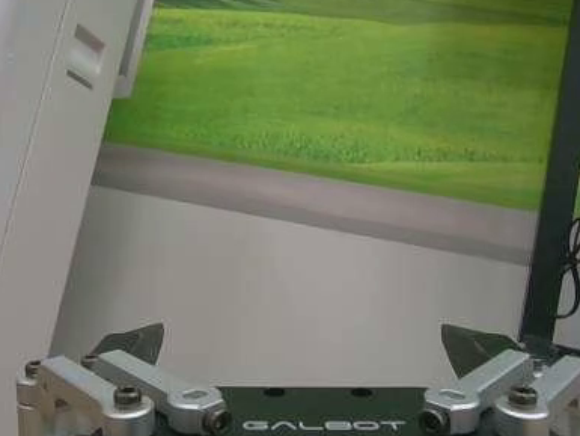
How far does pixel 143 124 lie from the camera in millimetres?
1097

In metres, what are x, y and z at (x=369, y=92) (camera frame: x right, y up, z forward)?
(0.136, 0.213, 1.005)

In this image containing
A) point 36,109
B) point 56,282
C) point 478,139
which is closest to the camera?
point 36,109

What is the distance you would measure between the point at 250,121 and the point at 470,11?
41.6 centimetres

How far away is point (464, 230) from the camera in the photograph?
37.09 inches

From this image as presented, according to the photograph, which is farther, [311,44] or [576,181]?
[311,44]

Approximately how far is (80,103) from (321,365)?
1.804 ft

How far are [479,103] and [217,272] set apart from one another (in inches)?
20.53

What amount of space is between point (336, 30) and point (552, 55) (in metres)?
0.355

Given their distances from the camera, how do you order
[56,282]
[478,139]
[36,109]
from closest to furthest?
1. [36,109]
2. [56,282]
3. [478,139]

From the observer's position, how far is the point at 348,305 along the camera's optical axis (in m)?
0.969

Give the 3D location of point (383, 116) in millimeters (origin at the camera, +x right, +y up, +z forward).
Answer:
(157, 170, 994)

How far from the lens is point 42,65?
2.383 feet

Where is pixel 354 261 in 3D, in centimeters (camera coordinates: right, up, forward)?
(10.6, -7.2, 97.6)

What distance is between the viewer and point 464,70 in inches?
38.33

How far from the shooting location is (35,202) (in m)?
0.766

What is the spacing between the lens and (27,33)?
68.9 cm

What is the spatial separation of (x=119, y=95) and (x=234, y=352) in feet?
1.724

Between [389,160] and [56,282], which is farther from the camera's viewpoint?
[389,160]

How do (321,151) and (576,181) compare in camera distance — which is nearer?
(576,181)

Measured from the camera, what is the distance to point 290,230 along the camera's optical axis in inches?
39.68

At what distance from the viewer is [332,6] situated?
1040 millimetres

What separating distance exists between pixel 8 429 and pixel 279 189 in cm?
54.4
